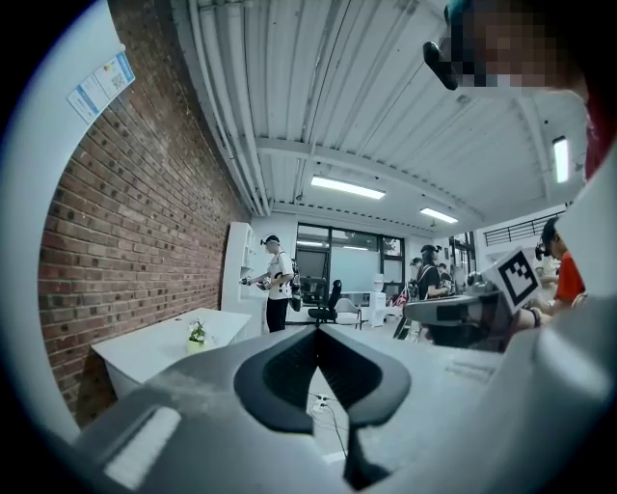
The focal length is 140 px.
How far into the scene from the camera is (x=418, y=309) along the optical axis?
0.523 ft

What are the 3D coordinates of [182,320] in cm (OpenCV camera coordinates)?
(-103.1, 57.7, 86.8)

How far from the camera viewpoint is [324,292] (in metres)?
3.671

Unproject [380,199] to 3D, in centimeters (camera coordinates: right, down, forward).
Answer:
(148.5, -107.3, 287.7)

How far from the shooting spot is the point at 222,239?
1.869 meters

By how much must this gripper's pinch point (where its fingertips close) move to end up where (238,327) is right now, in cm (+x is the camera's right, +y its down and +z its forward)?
(-59.5, 58.2, 91.0)

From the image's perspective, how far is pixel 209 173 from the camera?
128.5cm

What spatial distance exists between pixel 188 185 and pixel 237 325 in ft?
4.200

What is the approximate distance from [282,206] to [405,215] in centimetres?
320.5

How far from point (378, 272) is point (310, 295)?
207.4 centimetres

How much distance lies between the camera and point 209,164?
4.080ft

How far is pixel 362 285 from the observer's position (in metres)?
3.869

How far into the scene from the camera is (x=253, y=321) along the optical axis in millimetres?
1815

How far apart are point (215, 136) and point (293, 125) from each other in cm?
90.4

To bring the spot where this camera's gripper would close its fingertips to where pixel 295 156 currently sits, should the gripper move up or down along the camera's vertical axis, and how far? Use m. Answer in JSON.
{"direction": "up", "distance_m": 1.259}

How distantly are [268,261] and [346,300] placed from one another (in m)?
1.864

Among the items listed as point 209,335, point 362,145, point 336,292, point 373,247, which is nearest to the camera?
point 209,335

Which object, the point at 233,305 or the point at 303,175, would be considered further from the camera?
the point at 303,175

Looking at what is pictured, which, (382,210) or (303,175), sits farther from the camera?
(382,210)

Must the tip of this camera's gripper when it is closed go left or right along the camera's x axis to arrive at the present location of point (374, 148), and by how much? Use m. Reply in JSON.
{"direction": "right", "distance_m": 0.837}

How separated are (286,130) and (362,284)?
3813 mm

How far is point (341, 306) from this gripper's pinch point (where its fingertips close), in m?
2.790

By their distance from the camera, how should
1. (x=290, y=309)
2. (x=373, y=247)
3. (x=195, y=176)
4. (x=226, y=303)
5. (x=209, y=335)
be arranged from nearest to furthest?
(x=209, y=335) → (x=195, y=176) → (x=226, y=303) → (x=290, y=309) → (x=373, y=247)

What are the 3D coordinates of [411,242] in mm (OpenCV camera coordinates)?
(3114, -197, 4028)

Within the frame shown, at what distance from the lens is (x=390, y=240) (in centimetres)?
415.8

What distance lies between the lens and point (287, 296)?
1.935 meters

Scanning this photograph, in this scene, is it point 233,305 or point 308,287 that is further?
point 308,287
